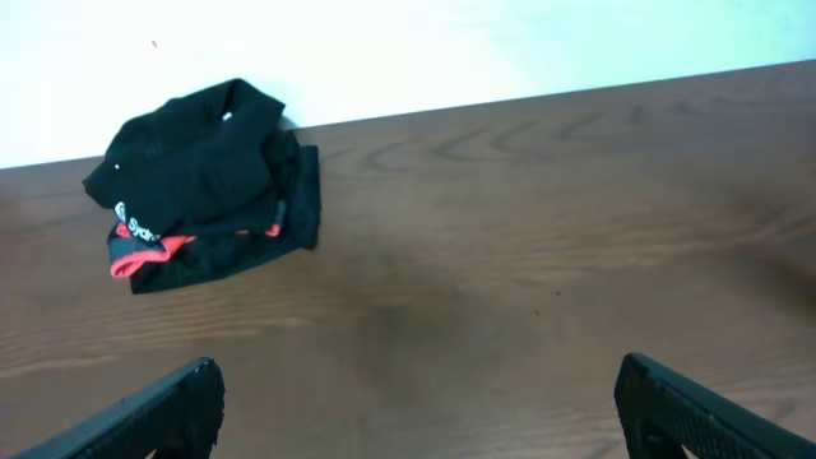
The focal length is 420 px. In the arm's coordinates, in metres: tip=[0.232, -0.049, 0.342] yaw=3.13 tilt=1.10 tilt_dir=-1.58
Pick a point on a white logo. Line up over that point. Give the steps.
White logo: at (140, 231)
Where the gripper would land: below the picture
Gap right in the picture ≈ -0.275 m
Gap up in the picture ≈ 0.218 m
Picture right, in the arm's axes = (cos(yaw), sin(yaw)) = (cos(3.13), sin(3.13)) = (-1.000, 0.012)
Picture up, in the arm's axes = (-sin(yaw), cos(yaw)) = (-0.012, -1.000)
Move = gap right × picture right + gap up × picture up = -0.275 × (-1.000, 0.012) + 0.218 × (-0.012, -1.000) = (0.272, -0.221) m
Goal = tip + move = (0.232, -0.049) + (0.272, -0.221) = (0.504, -0.270) m
Distance to move = √(0.272² + (-0.221)²) = 0.350 m
Lined up already (within 0.02 m)? 0.350 ≥ 0.02, so no
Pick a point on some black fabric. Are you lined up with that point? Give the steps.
Black fabric: at (202, 176)
Where the gripper would land: below the picture
Gap right in the picture ≈ -0.222 m
Gap up in the picture ≈ 0.277 m
Picture right, in the arm's axes = (cos(yaw), sin(yaw)) = (cos(3.13), sin(3.13)) = (-1.000, 0.012)
Picture up, in the arm's axes = (-sin(yaw), cos(yaw)) = (-0.012, -1.000)
Move = gap right × picture right + gap up × picture up = -0.222 × (-1.000, 0.012) + 0.277 × (-0.012, -1.000) = (0.219, -0.280) m
Goal = tip + move = (0.232, -0.049) + (0.219, -0.280) = (0.451, -0.329) m
Distance to move = √(0.219² + (-0.280)²) = 0.355 m
Lined up (within 0.02 m)? 0.355 ≥ 0.02, so no
